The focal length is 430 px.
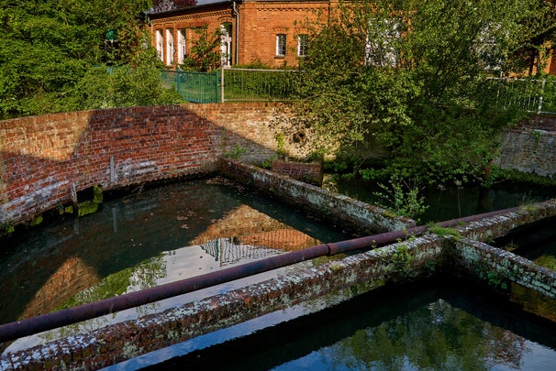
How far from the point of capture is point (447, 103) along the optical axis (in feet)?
36.8

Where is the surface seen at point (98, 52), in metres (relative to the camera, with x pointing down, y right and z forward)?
(-4.39, -5.91, 14.10)

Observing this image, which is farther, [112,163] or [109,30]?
[109,30]

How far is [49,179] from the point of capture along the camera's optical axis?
8.68 m

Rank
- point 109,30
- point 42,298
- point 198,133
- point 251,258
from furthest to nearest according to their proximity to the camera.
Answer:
point 109,30 > point 198,133 > point 251,258 > point 42,298

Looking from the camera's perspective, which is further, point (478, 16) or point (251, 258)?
point (478, 16)

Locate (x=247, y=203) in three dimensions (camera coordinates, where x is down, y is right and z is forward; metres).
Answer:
(0.42, -0.71, 9.86)

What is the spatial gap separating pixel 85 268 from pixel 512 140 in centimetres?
1199

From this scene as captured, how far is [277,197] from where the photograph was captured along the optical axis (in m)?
10.1

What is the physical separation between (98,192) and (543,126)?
12251mm

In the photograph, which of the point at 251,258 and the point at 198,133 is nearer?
the point at 251,258

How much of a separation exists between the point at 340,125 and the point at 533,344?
7996mm

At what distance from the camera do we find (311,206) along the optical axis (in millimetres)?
9231

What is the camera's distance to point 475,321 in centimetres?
526

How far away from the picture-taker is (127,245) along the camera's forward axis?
7434mm

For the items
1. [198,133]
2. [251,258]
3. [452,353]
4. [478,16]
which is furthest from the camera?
[198,133]

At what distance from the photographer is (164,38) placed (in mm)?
28459

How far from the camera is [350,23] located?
1165 cm

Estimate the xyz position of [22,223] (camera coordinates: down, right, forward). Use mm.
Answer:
(690, -4700, 7937)

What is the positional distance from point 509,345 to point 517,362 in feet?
1.01

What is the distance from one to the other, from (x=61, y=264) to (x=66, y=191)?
295 centimetres

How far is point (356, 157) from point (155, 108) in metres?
6.14

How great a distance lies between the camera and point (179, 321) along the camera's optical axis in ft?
14.0
